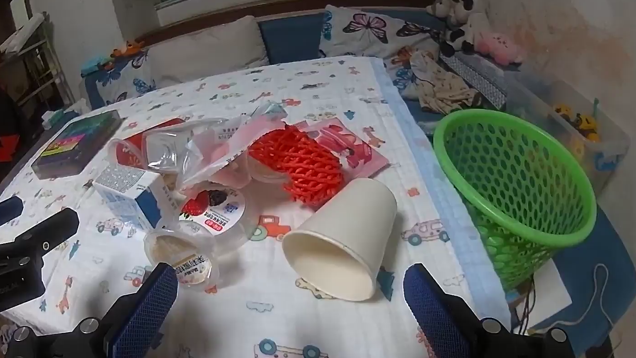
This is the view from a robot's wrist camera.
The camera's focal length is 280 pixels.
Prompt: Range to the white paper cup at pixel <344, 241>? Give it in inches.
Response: 6.8 inches

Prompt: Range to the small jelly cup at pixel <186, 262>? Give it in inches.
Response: 8.6 inches

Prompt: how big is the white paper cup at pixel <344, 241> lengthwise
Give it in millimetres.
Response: 95 millimetres

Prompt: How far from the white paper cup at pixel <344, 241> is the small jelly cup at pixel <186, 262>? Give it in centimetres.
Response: 13.4 centimetres

